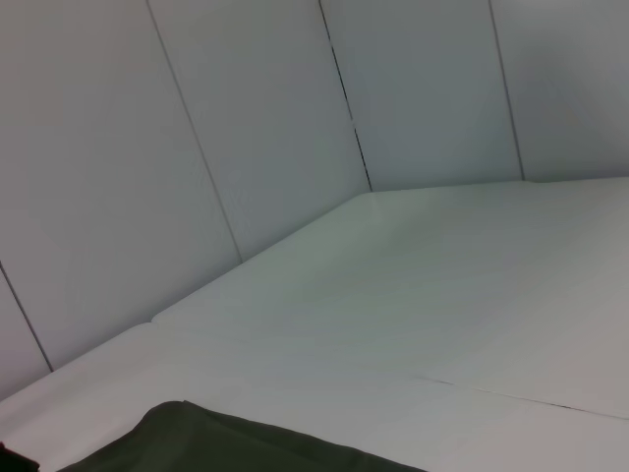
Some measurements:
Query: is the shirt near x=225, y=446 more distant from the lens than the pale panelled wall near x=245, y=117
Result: no
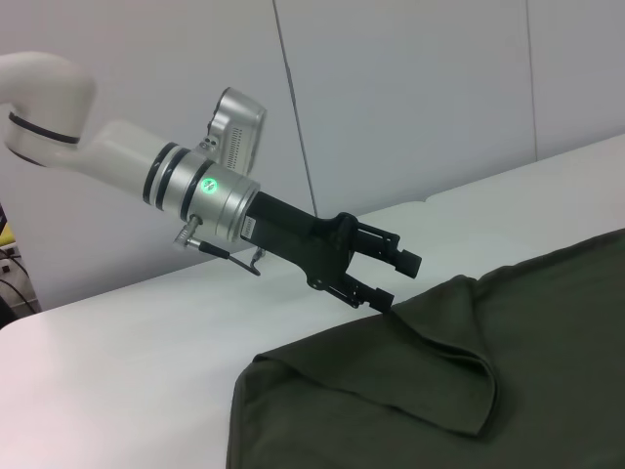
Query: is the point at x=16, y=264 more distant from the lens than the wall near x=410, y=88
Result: yes
